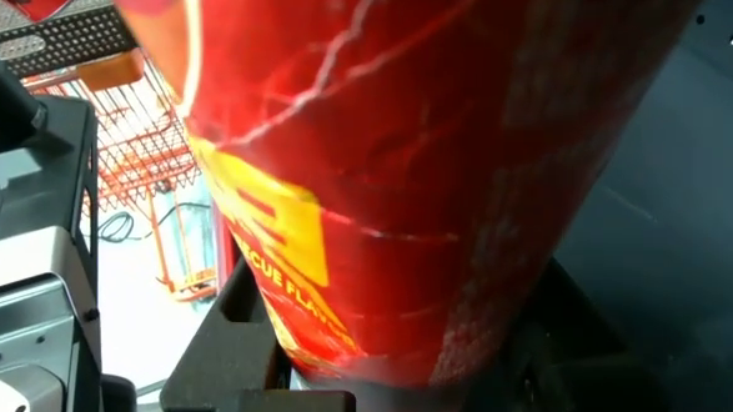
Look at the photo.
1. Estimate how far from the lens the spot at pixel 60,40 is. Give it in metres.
approximately 0.556 m
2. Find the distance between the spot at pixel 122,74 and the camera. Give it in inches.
approximately 24.2 in
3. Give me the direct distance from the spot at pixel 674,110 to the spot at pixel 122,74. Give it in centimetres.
approximately 68.5 cm
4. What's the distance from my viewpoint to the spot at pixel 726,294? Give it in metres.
approximately 0.173 m
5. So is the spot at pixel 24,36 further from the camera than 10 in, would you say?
yes
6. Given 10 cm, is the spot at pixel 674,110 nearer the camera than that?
no
